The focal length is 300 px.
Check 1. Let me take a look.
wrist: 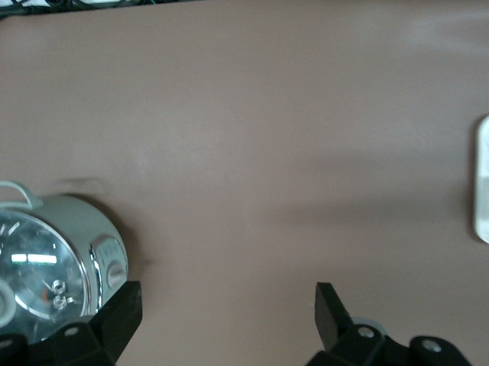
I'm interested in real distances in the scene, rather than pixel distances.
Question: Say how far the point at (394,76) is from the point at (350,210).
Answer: The distance is about 23.6 centimetres.

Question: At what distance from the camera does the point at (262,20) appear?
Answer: Roughly 49.3 centimetres from the viewpoint.

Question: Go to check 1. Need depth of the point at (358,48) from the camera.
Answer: 48.9 centimetres or so.

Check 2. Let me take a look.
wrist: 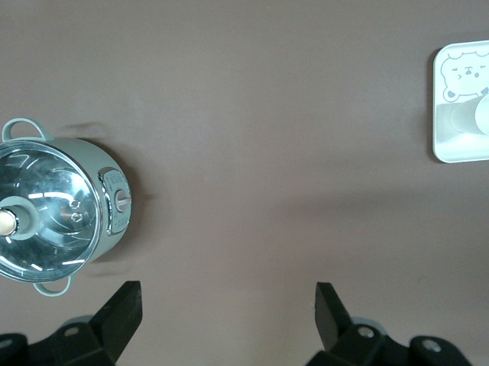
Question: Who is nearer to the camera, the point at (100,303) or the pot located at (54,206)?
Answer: the pot located at (54,206)

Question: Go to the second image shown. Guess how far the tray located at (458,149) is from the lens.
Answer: It's about 57.5 centimetres away.

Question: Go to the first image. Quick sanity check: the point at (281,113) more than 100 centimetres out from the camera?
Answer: No

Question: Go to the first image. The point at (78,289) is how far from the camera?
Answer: Looks like 48.3 centimetres.

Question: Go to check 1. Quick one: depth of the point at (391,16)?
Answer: Somewhere near 48.2 centimetres.

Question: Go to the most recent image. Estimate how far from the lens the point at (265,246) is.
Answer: 61.8 centimetres.

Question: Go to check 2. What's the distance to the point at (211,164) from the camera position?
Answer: Roughly 59.7 centimetres.

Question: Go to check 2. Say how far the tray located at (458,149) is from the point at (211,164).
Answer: I get 48.6 centimetres.

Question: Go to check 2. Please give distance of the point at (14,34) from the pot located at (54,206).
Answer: Best guess: 34.4 centimetres.

